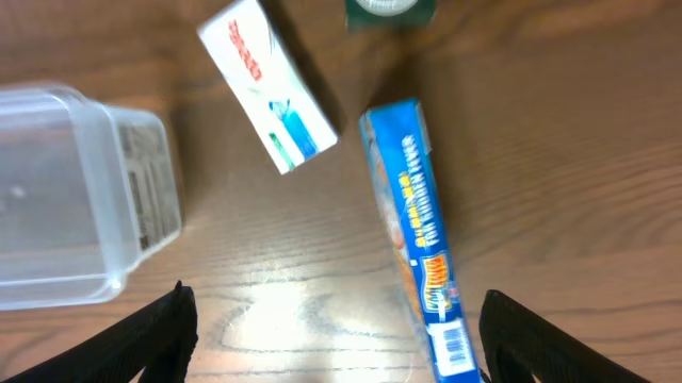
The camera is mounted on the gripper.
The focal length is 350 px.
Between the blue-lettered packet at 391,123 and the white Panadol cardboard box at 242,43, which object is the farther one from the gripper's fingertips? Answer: The white Panadol cardboard box.
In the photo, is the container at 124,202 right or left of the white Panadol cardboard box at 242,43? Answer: Left.
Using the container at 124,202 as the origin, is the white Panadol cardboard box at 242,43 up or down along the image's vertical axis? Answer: Up.
